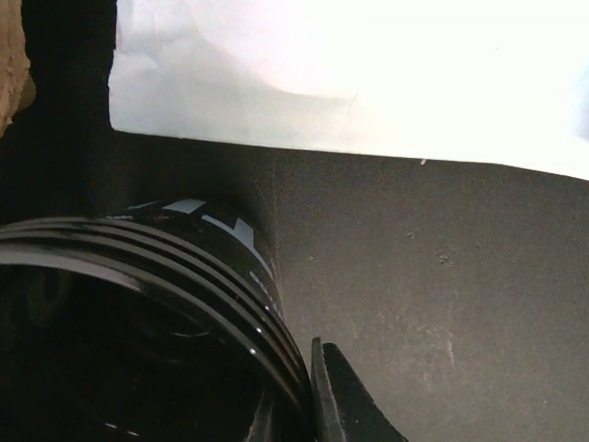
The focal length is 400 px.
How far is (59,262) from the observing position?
0.062 metres

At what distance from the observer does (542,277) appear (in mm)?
169

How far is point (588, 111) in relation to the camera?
0.134m

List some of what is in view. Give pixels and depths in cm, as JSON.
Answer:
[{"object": "ridged black lid", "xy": [123, 273], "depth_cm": 6.2}]

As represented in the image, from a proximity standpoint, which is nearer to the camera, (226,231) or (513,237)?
(226,231)

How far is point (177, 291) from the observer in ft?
0.209

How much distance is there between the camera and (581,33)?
120mm

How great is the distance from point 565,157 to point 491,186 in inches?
1.06

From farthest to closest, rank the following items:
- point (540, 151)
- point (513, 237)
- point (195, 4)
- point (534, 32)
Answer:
point (513, 237), point (540, 151), point (534, 32), point (195, 4)

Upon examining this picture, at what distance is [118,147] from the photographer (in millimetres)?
162

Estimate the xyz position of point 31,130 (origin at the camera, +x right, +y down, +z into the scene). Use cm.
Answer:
(-10.8, -3.7, 16.1)

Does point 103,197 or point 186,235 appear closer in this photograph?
point 186,235

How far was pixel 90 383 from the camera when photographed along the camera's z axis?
0.384 ft

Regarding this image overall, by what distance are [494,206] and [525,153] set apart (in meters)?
0.027

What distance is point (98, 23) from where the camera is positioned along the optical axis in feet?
0.494

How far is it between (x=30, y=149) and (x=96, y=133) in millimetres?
29

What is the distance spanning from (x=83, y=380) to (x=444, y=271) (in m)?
0.140

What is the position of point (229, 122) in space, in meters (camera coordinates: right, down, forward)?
(-0.018, -0.028, 0.113)
